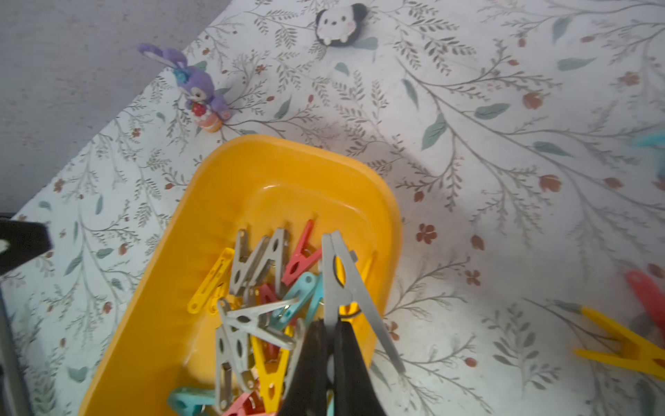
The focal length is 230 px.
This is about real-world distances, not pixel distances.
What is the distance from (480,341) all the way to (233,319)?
0.611 ft

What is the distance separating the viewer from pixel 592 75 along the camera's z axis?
0.676 feet

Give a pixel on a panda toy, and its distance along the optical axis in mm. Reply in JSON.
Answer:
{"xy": [340, 23], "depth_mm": 253}

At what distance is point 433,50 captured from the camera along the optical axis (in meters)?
0.247

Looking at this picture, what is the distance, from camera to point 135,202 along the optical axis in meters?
0.276

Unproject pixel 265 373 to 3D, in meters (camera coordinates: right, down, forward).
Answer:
(-0.047, 0.116, 0.171)

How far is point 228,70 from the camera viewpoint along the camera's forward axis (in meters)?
0.303

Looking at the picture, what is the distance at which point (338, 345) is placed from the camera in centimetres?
8.1

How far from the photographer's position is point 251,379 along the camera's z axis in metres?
0.178

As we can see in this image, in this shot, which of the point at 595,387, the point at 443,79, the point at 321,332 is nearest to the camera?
the point at 321,332

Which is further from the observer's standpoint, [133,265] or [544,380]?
[133,265]

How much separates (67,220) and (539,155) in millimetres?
520

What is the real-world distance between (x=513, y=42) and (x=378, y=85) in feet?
0.444

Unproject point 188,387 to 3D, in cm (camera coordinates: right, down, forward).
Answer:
(-12.1, 14.6, 19.9)

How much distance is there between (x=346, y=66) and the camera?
265 millimetres

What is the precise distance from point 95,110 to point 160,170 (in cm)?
21.0

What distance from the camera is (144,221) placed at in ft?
0.874

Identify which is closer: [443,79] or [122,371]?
[122,371]

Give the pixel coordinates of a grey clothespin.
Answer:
[340, 273]
